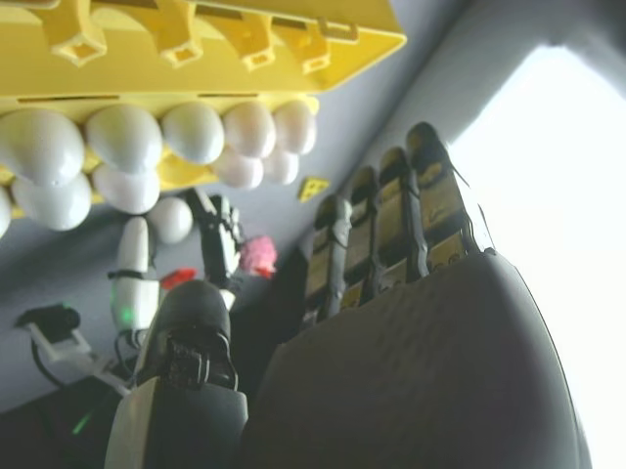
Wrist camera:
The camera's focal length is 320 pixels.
depth of the spot at pixel (504, 225) -> That's 14.2 inches.
Would you say the spot at pixel (293, 123) sits under 20 inches away from the camera? Write 1 for yes and 0 for no. -> 1
How far does the spot at pixel (578, 319) lie from the point of view of this shot? -> I'd estimate 13.6 inches.
what is distance of the spot at pixel (161, 124) to the camera -> 7.6 inches or so.
How far back from the lens is the spot at pixel (67, 283)? -> Around 12.4 inches.
